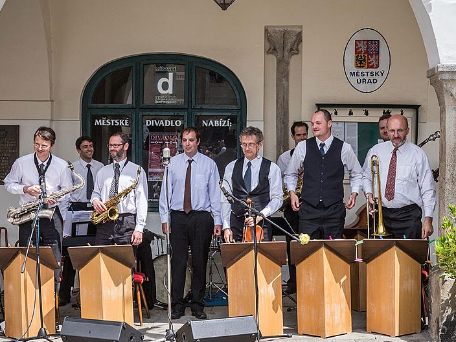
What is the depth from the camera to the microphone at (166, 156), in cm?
611.3
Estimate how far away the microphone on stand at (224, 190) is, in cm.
640.6
